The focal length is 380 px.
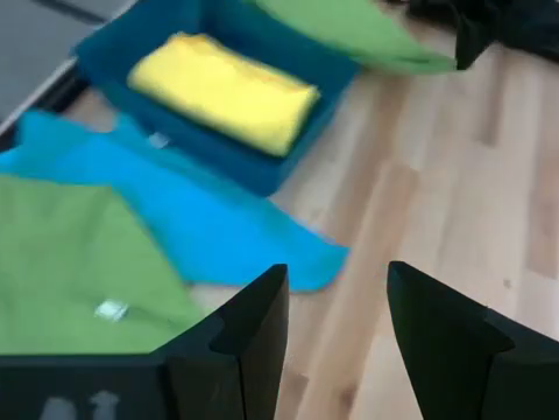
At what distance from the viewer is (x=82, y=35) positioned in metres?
1.75

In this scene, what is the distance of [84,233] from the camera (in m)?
0.35

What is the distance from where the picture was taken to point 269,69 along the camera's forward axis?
46.6cm

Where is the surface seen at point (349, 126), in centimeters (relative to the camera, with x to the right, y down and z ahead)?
(8.8, -10.3, 46.4)

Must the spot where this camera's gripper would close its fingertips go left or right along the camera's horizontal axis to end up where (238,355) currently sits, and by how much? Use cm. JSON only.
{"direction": "left", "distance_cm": 2.3}

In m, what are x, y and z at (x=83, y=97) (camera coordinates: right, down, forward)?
(-0.228, -0.131, 0.452)

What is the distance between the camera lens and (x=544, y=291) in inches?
15.15

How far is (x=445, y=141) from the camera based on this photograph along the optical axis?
1.533 ft

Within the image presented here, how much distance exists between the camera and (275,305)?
7.9cm

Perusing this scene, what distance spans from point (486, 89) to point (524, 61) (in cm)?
10.6

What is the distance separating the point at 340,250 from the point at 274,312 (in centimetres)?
31.2

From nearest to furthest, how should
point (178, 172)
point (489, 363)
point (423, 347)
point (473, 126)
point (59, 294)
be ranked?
point (489, 363)
point (423, 347)
point (59, 294)
point (178, 172)
point (473, 126)

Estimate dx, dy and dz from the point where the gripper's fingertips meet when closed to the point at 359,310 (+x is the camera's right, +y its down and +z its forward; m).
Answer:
(0.061, 0.078, 0.252)

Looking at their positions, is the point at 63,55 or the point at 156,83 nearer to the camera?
the point at 156,83

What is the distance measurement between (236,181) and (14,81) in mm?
1646

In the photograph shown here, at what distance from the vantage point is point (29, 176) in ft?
1.21

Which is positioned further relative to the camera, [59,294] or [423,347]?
[59,294]

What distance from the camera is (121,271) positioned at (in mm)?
348

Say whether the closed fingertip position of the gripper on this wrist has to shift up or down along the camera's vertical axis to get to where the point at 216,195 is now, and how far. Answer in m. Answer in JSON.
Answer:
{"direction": "up", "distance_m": 0.035}

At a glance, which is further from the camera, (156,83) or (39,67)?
(39,67)

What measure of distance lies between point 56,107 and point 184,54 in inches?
6.13

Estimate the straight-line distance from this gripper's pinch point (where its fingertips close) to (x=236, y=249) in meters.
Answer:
0.27

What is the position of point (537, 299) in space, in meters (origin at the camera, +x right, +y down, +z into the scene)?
(0.273, 0.094, 0.380)

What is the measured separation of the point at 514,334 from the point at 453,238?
0.38 m

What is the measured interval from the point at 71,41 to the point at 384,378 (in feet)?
6.38

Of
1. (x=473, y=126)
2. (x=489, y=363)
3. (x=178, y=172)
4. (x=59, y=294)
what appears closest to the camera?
(x=489, y=363)

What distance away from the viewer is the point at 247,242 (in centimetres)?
37.0
